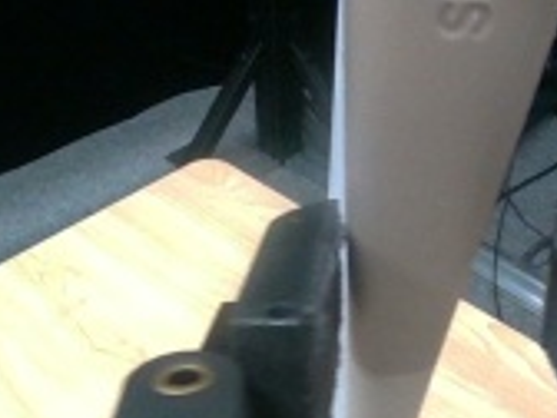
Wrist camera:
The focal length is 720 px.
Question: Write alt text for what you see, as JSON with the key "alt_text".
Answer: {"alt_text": "Close-up of a tall greyish object marked with a raised letter, beside a black gripper part, with a light wood-grain tabletop and grey floor behind."}

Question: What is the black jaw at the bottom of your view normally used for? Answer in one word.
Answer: Gripping

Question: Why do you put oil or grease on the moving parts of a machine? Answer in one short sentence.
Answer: It reduces friction and wear between the parts.

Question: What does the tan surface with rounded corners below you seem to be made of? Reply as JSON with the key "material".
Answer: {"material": "wood or wood-look laminate"}

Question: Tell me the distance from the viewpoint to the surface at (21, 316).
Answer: 538 mm.

